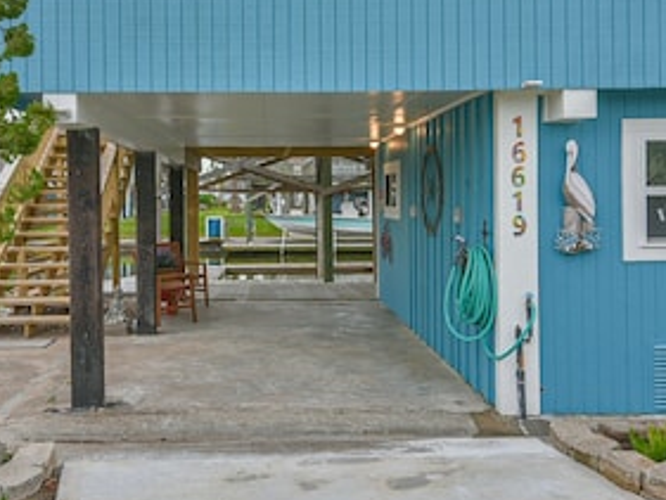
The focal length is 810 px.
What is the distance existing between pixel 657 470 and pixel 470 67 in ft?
8.68

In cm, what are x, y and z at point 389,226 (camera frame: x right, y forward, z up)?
(73, 1073, 33)

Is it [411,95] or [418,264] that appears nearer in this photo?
[411,95]

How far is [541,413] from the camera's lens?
5.68 meters

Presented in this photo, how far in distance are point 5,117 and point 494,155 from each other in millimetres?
3261

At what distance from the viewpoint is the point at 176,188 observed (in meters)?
12.0

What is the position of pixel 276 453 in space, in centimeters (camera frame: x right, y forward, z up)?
(-34, 481, -118)

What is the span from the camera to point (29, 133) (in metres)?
3.86

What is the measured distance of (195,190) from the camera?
12018mm

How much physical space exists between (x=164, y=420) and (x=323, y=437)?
107cm

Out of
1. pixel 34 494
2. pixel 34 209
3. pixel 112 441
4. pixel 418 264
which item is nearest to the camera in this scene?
pixel 34 494

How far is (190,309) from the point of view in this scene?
9.88 metres

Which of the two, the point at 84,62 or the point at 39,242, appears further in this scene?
the point at 39,242

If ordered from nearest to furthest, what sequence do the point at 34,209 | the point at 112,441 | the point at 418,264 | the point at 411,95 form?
the point at 112,441 < the point at 411,95 < the point at 418,264 < the point at 34,209

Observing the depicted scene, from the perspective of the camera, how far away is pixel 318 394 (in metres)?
6.08

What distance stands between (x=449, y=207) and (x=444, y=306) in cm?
89

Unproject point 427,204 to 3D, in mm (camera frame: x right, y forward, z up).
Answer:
(905, 7923, 450)

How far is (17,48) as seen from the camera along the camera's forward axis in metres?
3.86

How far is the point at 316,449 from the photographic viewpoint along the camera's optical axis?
4.92 metres

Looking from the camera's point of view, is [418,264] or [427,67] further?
[418,264]

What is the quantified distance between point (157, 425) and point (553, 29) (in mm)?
3677

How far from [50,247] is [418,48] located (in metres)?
5.90

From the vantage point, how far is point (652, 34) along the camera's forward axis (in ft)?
17.9
